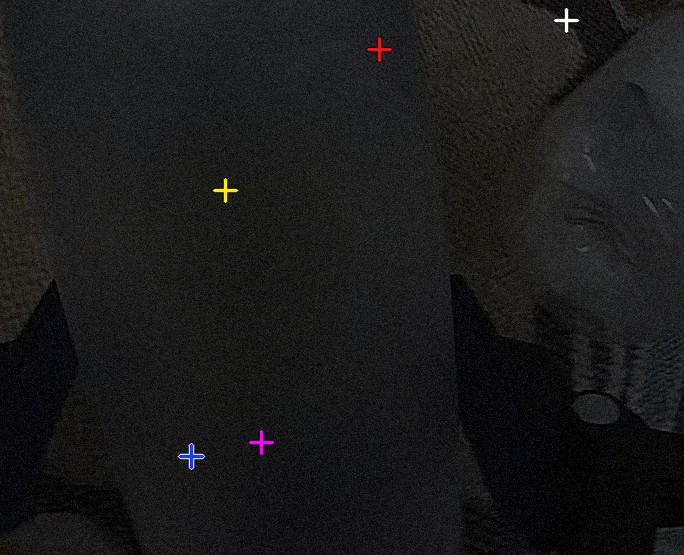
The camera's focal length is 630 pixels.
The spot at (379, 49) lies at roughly 9.3 cm from the camera.
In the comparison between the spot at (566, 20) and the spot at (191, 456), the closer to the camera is the spot at (191, 456).
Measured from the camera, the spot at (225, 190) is 8.5 cm away.
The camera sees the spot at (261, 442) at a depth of 9.3 cm.
